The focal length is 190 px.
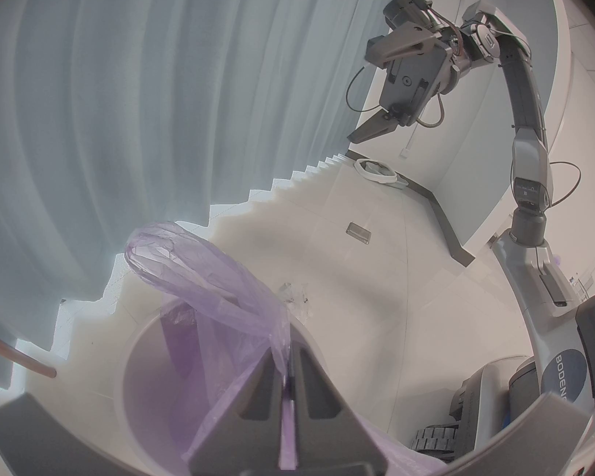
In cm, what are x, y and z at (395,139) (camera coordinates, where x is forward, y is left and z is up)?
(165.3, -98.3, 97.6)

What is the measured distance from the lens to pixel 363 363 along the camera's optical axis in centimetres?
45.4

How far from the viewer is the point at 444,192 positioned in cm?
149.7

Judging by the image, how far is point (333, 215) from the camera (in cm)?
96.5

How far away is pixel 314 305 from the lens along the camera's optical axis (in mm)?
561

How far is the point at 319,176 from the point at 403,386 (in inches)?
49.04

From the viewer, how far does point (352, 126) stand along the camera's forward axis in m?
1.599

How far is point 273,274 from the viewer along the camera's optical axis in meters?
0.612

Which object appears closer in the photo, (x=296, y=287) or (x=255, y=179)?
(x=296, y=287)

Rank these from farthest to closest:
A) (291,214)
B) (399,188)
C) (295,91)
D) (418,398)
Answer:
(399,188) → (291,214) → (295,91) → (418,398)

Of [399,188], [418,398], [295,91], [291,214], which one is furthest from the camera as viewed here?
[399,188]

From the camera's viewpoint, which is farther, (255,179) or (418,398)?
(255,179)

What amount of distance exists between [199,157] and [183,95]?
16.9 centimetres

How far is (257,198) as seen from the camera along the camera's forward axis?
0.917 meters

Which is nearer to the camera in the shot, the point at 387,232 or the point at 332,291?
the point at 332,291

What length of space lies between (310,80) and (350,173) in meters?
0.968

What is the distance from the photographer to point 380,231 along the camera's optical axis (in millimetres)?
977

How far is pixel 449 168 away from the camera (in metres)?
1.541

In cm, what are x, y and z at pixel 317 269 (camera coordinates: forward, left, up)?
(67.4, -7.1, -11.2)

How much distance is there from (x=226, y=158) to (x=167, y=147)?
0.658 ft

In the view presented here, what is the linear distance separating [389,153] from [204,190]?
1.875 m

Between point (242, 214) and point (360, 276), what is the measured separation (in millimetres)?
552

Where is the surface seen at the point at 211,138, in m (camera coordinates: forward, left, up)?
(0.438, 0.222, 0.265)
